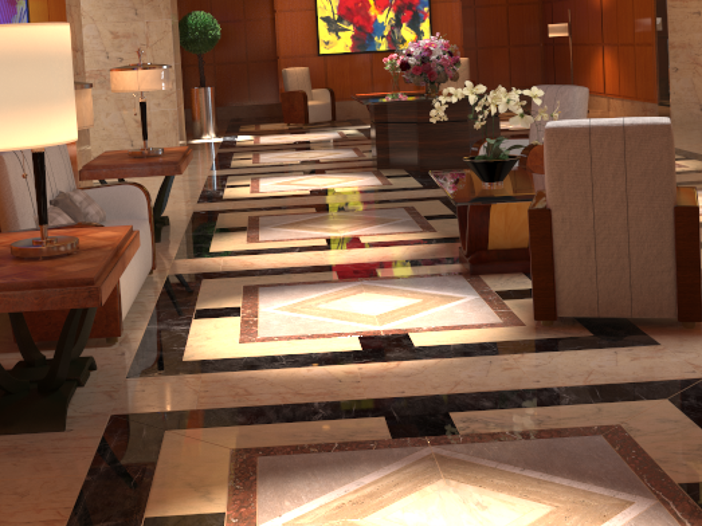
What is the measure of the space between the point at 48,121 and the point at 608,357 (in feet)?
12.0

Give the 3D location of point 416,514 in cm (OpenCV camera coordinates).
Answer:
(19, 72, 356)

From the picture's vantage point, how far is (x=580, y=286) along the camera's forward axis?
5519mm

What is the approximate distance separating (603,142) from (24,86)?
3.86 meters

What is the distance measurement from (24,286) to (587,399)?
6.88ft

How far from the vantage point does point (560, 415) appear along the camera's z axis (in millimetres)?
4385

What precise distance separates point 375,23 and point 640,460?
1702 cm

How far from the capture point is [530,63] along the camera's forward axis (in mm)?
22846

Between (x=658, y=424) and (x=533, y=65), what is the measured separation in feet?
63.2

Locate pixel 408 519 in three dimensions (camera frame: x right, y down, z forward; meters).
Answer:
(0.16, 0.73, 3.52)

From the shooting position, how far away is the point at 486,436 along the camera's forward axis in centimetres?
419

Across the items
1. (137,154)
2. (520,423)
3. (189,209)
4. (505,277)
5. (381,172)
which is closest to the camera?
(520,423)

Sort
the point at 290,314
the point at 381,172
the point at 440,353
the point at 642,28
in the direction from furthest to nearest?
the point at 642,28 > the point at 381,172 > the point at 290,314 > the point at 440,353

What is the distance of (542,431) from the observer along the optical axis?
4.22 m

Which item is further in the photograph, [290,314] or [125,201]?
[125,201]

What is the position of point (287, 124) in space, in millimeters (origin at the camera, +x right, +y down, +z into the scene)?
(-1051, -2316, 19743)

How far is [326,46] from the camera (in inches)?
798

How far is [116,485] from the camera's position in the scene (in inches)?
153

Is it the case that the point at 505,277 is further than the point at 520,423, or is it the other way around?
the point at 505,277

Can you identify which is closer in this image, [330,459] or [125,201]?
[330,459]

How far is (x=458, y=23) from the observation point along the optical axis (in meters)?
20.4

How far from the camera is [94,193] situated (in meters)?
7.16

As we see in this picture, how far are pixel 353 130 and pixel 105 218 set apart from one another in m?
11.3
